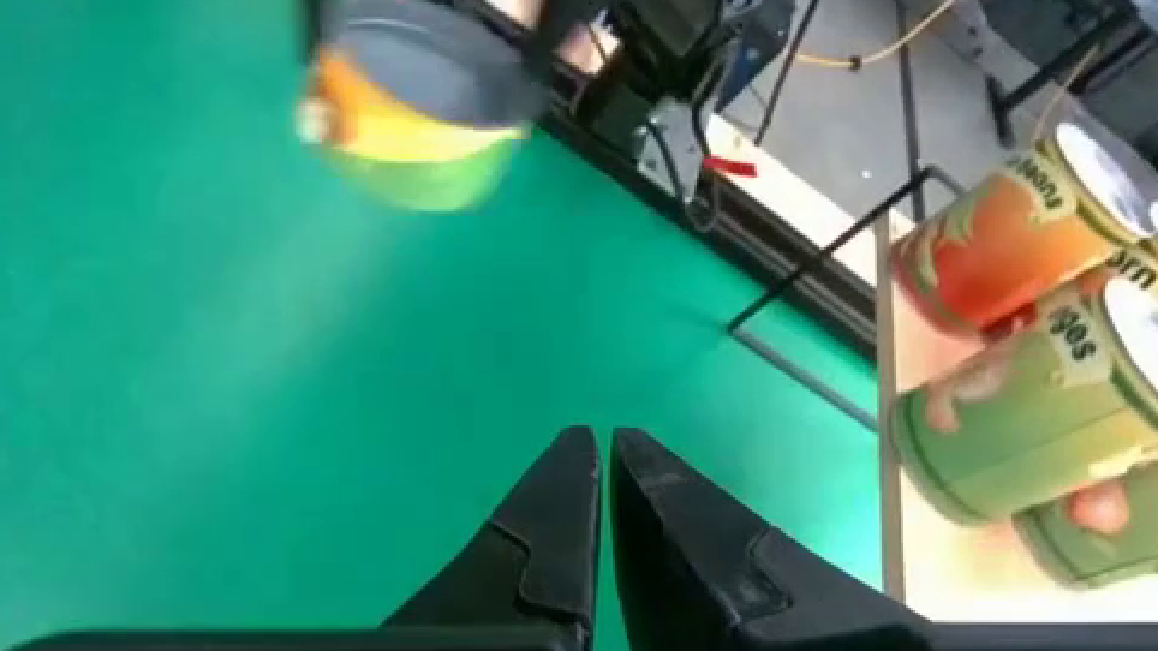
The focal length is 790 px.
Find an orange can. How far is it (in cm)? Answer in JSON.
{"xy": [1039, 224], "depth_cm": 36.7}
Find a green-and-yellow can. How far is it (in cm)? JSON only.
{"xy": [414, 114], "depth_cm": 21.2}
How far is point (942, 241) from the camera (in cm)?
40.3
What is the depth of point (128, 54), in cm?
42.4
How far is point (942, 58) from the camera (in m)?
4.057
